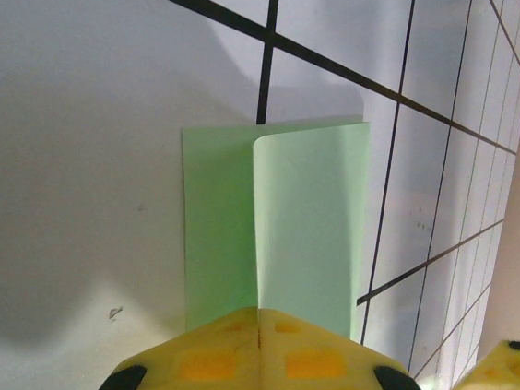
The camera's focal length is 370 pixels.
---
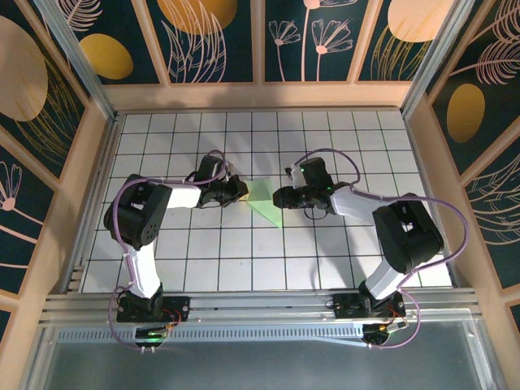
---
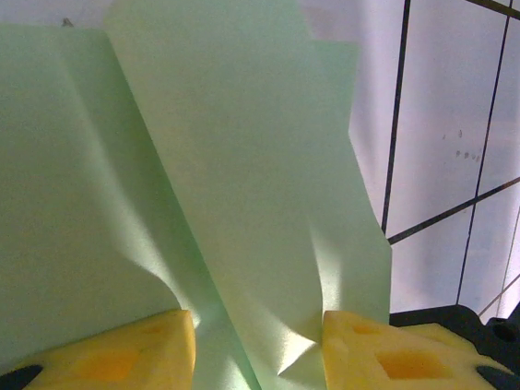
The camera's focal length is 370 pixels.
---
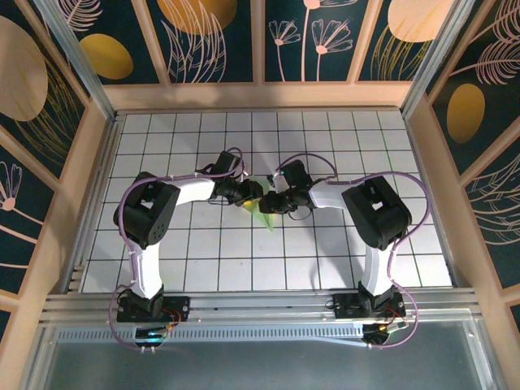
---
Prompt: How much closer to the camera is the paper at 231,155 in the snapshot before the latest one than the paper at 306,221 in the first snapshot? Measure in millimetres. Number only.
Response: 45

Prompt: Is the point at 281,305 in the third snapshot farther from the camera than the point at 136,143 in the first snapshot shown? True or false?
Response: True

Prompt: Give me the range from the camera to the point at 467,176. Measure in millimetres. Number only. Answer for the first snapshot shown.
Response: 320

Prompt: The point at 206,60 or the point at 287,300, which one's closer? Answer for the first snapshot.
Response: point at 206,60

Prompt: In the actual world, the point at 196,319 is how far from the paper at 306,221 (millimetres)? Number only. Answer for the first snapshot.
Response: 52

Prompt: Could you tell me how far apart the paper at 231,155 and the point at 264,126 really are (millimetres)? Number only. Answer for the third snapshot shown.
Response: 11

